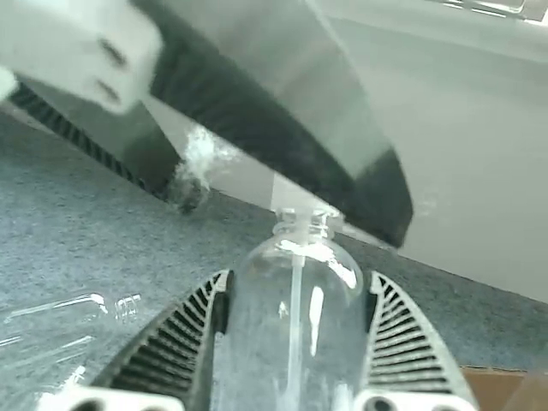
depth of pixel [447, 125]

40.0 cm

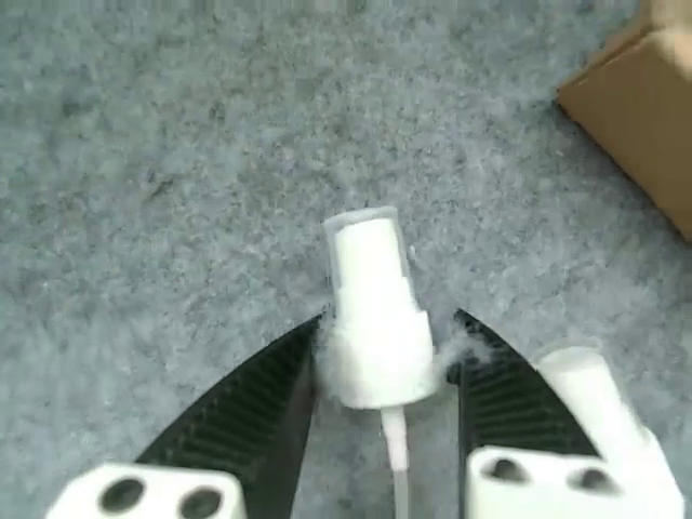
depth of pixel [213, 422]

9.3 cm

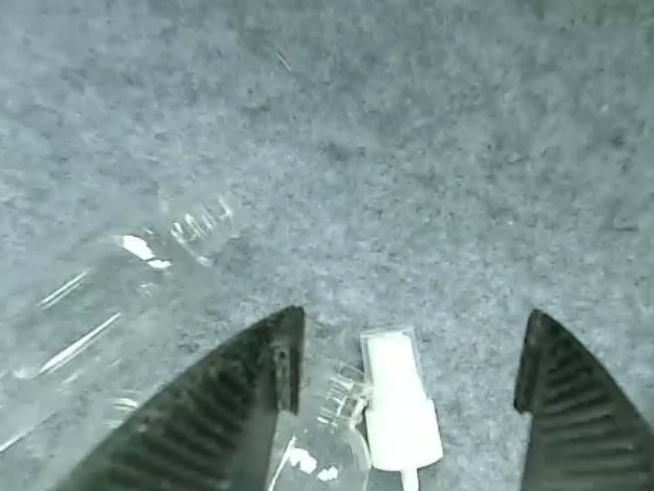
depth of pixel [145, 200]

21.5 cm

